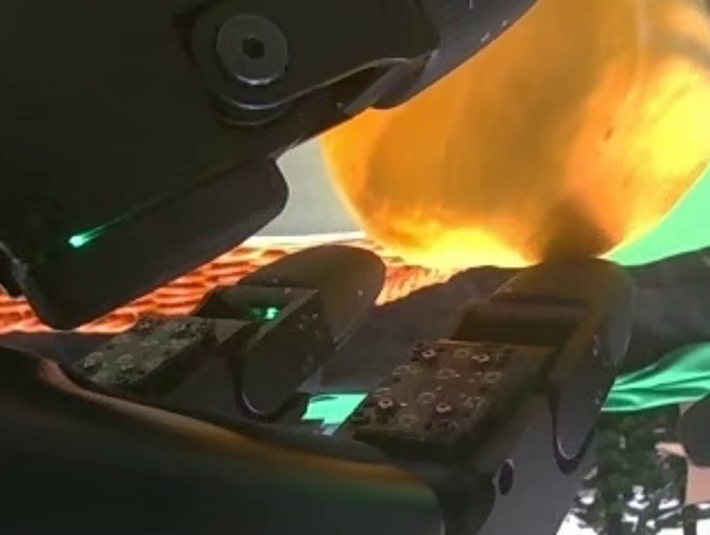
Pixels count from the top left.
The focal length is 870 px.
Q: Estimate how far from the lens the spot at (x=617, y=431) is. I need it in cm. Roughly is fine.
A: 449 cm.
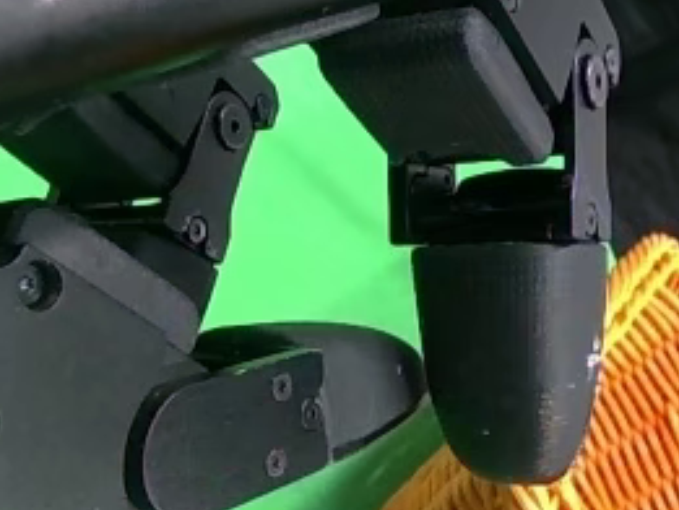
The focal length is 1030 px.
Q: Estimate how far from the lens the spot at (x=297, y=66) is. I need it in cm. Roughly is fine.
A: 36 cm.
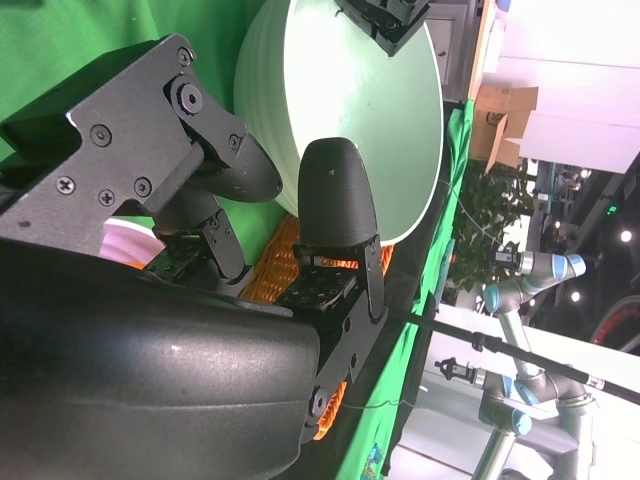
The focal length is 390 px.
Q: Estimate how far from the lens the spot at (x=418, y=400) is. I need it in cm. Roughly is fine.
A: 158 cm.
